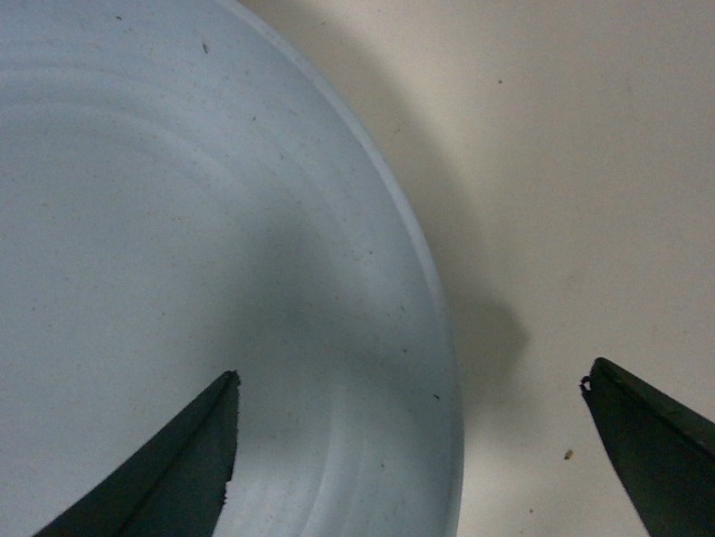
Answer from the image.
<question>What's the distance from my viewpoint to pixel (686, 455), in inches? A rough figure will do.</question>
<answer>3 in</answer>
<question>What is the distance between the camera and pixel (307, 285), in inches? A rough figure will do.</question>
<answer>4 in</answer>
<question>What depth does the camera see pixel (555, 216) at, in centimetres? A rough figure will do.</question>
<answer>12 cm</answer>
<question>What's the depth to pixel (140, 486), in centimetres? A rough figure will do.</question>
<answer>7 cm</answer>
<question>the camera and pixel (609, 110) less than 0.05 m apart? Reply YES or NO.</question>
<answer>NO</answer>
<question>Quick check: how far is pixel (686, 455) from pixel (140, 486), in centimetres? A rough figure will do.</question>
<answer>9 cm</answer>
